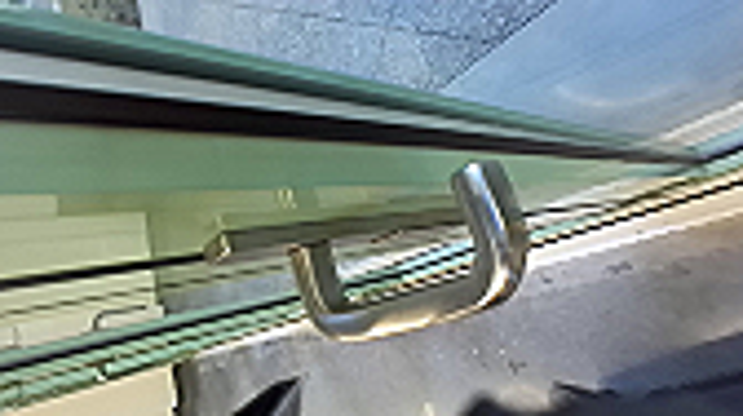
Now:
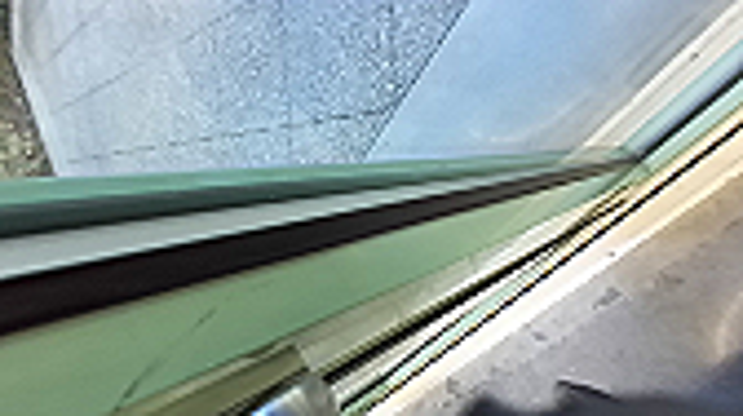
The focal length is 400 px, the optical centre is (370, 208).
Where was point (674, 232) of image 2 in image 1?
[704, 232]
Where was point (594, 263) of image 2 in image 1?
[623, 236]
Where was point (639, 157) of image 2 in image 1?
[703, 159]
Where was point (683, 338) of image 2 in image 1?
[666, 316]
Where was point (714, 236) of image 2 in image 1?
[734, 247]
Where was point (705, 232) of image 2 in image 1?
[728, 241]
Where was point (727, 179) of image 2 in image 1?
out of view
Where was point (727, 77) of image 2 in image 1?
out of view
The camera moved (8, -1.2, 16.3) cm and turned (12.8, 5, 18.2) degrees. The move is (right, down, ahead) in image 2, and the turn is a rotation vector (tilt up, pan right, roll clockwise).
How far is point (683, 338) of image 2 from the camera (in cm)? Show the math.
Match in image 1: (666, 316)
Lens distortion: small
With the camera's turn undone = (666, 316) rotated by (-12.8, -5, -18.2) degrees = (663, 311)
Disparity in y = 311 - 338 = -27 px
Pixels from centre = 311 - 208 = 103 px
Depth = (focal length * move down - pixels from centre * move ahead) / disparity = (400 * (-1.2) - 103 * 16.3) / (-27) = (-480 - 1678.9) / (-27) = -2158.9 / (-27) = 80.0 cm
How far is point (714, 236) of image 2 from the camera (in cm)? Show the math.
Match in image 1: (734, 247)
Lens distortion: small
With the camera's turn undone = (734, 247) rotated by (-12.8, -5, -18.2) degrees = (688, 226)
Disparity in x = 688 - 714 = -26 px
Pixels from centre = 688 - 370 = 318 px
Depth = (focal length * move right - pixels from centre * move ahead) / disparity = (400 * 8 - 318 * 16.3) / (-26) = (3200 - 5183.4) / (-26) = -1983.4 / (-26) = 76.3 cm
